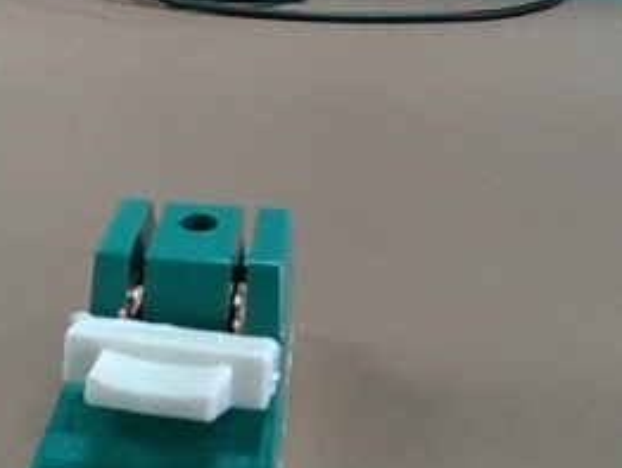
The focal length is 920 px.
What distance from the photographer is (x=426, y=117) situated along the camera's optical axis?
40.8 cm

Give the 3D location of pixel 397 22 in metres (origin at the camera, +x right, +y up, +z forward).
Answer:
(0.048, 0.121, 0.540)

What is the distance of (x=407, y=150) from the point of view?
371mm

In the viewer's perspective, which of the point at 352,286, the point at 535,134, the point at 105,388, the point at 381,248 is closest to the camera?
the point at 105,388

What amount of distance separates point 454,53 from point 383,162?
0.506 ft

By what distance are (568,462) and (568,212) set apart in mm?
132

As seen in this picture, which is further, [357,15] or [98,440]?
[357,15]

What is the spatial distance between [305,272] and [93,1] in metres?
0.349

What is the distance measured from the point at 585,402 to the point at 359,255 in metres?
0.085

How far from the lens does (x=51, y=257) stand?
0.282 metres

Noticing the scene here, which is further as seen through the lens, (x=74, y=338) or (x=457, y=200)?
(x=457, y=200)

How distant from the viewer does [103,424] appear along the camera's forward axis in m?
0.168

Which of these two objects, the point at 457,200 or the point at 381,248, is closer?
the point at 381,248

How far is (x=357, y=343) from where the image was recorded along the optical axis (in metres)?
0.252

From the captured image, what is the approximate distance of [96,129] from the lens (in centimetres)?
37.7

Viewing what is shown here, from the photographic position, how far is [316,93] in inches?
16.82

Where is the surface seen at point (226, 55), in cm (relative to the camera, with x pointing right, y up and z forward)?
(-4.4, 9.2, 47.4)

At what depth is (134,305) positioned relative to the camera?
0.637 feet

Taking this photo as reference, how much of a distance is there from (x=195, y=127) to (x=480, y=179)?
117 mm

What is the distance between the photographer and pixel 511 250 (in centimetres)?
30.3

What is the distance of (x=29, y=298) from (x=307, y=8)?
13.74 inches

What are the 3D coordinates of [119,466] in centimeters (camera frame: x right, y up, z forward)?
(-3.4, -4.1, 15.9)

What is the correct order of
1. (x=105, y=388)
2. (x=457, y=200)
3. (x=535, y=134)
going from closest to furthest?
(x=105, y=388) < (x=457, y=200) < (x=535, y=134)
